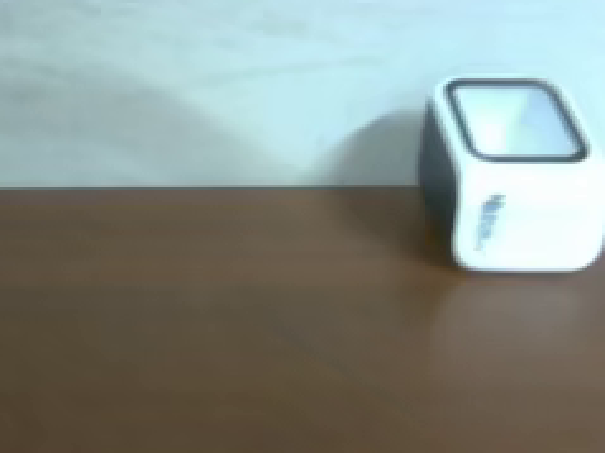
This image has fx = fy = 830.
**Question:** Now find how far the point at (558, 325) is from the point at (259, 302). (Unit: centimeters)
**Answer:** 16 centimeters.

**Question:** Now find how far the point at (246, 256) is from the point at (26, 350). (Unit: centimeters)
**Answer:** 17 centimeters.

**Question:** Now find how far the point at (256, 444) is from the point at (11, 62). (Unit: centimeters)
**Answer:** 35 centimeters.

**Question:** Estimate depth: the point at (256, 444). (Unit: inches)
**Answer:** 15 inches.

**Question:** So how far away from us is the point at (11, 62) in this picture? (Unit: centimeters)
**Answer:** 57 centimeters.

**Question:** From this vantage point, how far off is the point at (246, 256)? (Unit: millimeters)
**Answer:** 541 millimeters.

